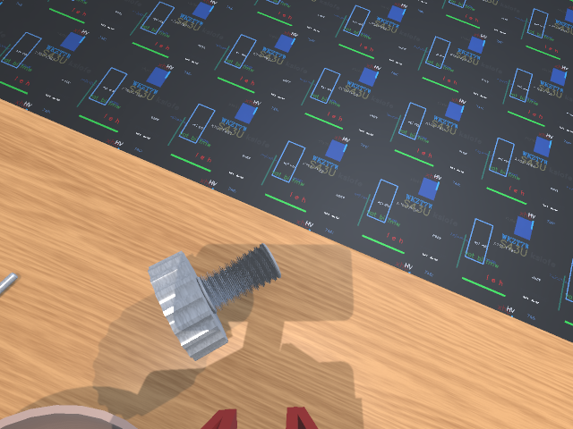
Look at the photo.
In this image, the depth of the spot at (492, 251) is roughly 1.20 meters.
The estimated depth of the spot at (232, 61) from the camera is 1.37 meters.
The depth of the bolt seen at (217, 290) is 0.19 meters.
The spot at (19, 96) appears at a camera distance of 1.28 meters.
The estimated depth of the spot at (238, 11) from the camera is 1.44 meters.
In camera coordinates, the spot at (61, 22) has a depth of 1.38 meters.
